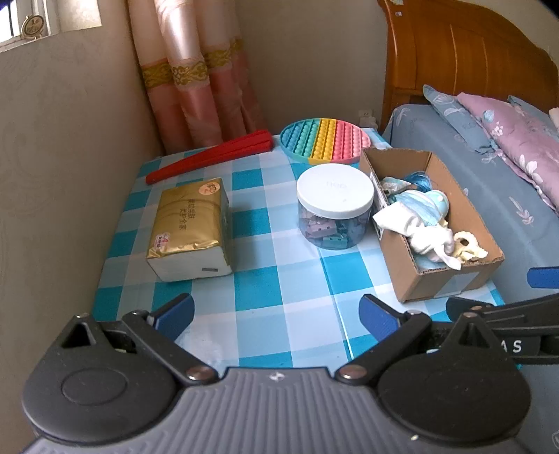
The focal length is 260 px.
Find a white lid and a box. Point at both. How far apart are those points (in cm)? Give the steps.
White lid: pixel (332, 191), depth ≈ 30.1 cm
Box: pixel (412, 284), depth ≈ 22.8 cm
Gap across the image ≈ 12.0 cm
Depth gap = 30.1 - 22.8 = 7.3 cm
Distance = √(gap across the image² + depth gap²) = √(12.0² + 7.3²) = 14.0 cm
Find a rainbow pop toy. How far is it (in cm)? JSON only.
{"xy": [313, 140], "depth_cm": 50.4}
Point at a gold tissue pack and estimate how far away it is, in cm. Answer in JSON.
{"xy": [191, 232], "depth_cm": 28.6}
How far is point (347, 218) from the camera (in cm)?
28.4
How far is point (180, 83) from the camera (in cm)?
48.2
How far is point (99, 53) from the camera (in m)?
0.313
